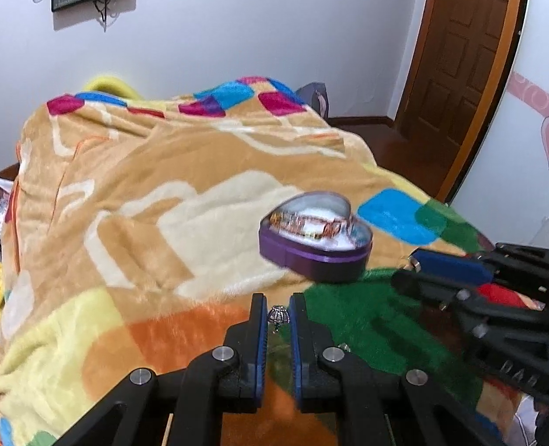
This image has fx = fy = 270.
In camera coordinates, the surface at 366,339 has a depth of 0.19 m.
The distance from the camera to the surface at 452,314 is 0.11 m.
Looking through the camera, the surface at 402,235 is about 0.28 m away.
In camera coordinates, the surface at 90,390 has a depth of 0.10 m.
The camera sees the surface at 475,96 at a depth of 1.25 m.
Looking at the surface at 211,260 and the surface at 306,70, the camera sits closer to the surface at 211,260.
